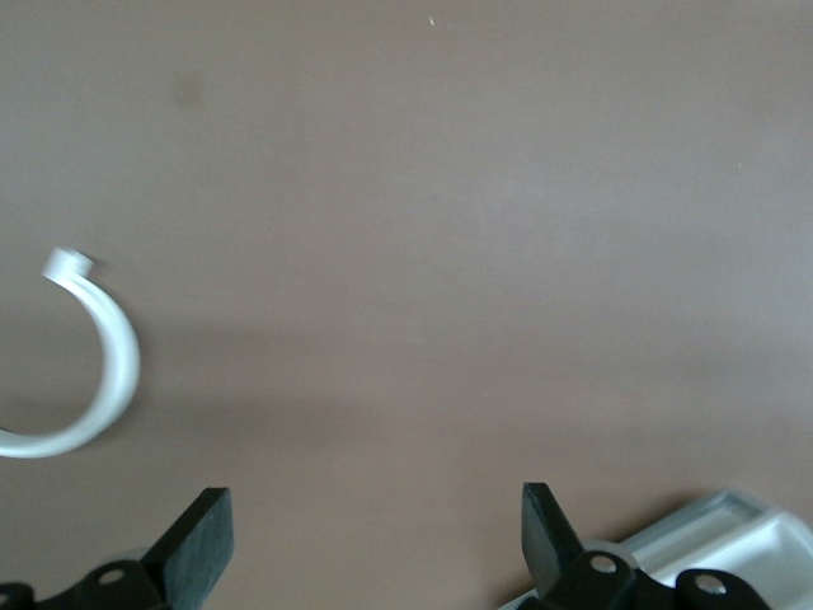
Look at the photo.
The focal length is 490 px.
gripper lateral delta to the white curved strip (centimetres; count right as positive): -27.4
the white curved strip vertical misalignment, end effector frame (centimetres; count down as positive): -7.4
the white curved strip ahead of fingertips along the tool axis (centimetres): 24.6
